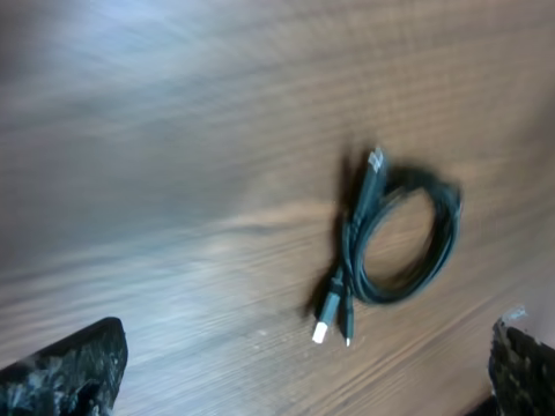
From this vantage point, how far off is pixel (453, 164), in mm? 258 millimetres.
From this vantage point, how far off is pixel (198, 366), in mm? 220 millimetres.
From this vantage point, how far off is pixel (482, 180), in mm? 283 millimetres.
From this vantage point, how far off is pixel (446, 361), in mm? 377 millimetres.
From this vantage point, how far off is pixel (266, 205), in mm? 199 millimetres.
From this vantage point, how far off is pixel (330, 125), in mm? 198 millimetres.
